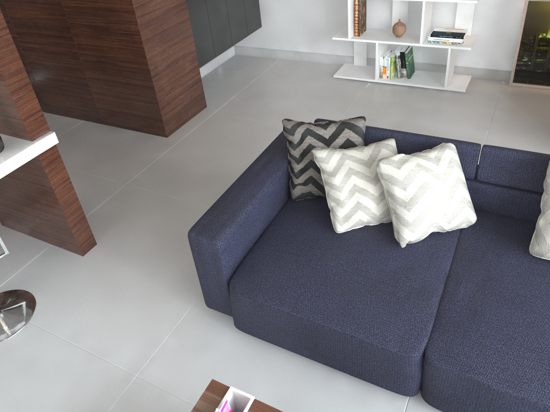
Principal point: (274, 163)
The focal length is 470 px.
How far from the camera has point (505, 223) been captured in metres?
2.14

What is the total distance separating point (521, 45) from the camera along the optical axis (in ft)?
12.3

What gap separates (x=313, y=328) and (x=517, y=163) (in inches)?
44.8

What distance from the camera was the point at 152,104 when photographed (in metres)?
3.61

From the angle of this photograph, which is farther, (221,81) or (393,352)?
(221,81)

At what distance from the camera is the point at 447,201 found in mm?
2042

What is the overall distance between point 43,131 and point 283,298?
4.63 ft

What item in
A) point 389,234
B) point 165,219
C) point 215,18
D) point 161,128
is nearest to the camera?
point 389,234

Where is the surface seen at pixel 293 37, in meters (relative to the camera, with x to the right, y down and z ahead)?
(0.18, -1.25, 4.70)

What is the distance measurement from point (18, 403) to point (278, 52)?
3.77m

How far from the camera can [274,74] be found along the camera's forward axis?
4587 mm

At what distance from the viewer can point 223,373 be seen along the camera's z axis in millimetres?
1991

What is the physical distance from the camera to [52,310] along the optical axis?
2372 mm

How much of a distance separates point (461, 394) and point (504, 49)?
3.06 metres

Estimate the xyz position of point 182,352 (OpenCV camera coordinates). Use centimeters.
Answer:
(-41, 83, 210)

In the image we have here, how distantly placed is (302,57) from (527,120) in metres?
2.18

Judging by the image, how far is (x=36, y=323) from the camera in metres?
2.31

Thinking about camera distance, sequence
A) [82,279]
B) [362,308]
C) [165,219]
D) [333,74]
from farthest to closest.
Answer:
[333,74] > [165,219] > [82,279] > [362,308]

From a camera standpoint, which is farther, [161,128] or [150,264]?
[161,128]

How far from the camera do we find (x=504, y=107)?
363 centimetres

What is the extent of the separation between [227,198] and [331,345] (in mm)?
771

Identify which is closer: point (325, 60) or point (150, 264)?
point (150, 264)

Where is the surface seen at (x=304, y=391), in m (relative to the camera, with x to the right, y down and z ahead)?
(0.12, 0.91, 1.89)
